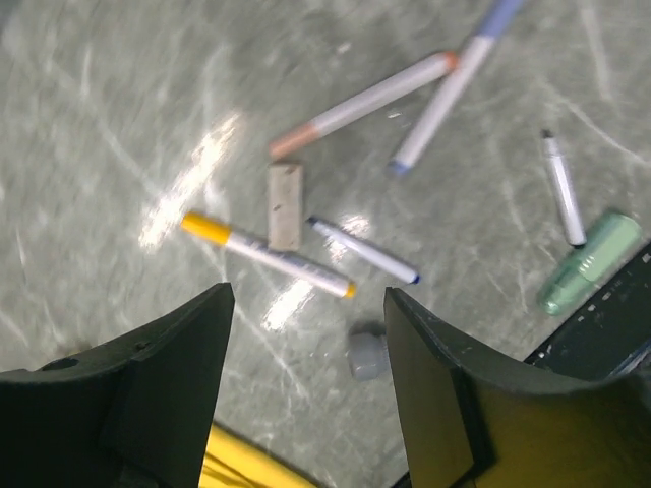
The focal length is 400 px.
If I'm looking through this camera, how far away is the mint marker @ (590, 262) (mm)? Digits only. 278
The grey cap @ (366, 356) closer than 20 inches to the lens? yep
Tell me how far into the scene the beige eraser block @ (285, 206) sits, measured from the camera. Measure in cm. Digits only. 25.1
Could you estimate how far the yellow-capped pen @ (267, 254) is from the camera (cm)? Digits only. 26.2
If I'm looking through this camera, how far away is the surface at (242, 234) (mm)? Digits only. 265
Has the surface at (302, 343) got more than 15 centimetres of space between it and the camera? yep
